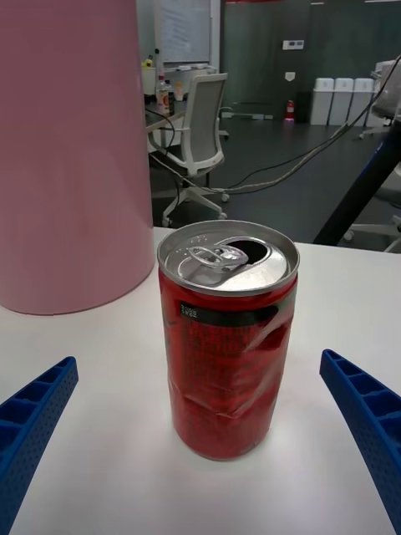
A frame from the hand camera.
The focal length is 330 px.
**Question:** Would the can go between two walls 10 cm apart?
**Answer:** Yes

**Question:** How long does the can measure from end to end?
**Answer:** 10.8 cm

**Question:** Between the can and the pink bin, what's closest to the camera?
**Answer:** The can

